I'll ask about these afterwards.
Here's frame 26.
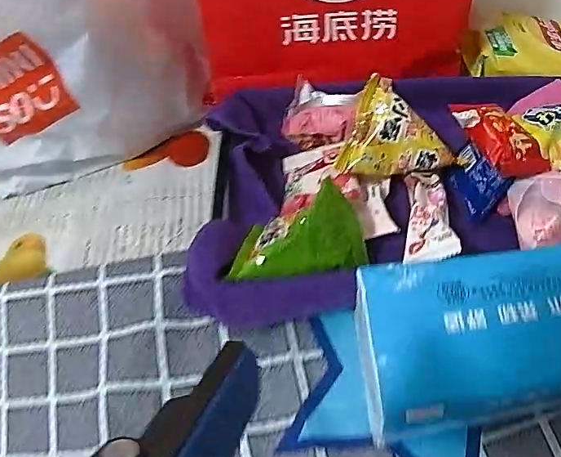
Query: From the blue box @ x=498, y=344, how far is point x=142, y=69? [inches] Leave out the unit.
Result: 13.2
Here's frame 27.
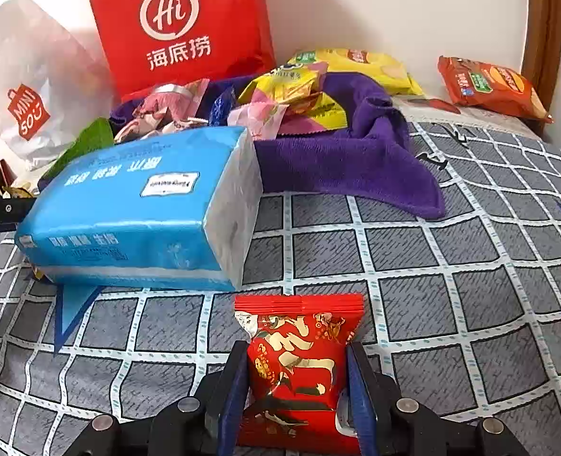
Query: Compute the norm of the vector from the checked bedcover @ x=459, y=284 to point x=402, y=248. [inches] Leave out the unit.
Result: 1.5
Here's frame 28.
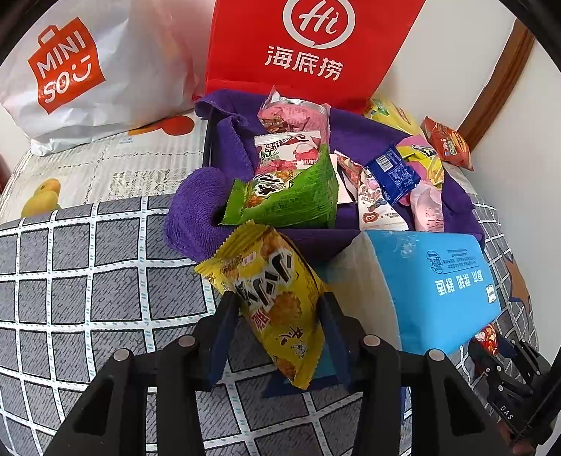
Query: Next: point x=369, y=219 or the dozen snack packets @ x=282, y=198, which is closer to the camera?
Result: dozen snack packets @ x=282, y=198
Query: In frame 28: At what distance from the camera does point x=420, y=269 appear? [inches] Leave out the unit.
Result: 4.4
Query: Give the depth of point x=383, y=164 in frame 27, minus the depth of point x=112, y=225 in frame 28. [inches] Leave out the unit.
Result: 1.8
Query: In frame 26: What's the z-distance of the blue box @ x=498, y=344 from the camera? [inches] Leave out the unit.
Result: 8.8
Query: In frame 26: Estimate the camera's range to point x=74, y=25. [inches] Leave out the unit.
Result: 12.9
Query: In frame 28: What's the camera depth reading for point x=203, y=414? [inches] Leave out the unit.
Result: 3.5
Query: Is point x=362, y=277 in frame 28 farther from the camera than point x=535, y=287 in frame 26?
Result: No
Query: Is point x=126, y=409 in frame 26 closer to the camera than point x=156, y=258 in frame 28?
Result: No
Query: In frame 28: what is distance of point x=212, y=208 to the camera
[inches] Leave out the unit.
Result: 4.9
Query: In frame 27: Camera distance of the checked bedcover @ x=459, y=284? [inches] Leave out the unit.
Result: 5.3
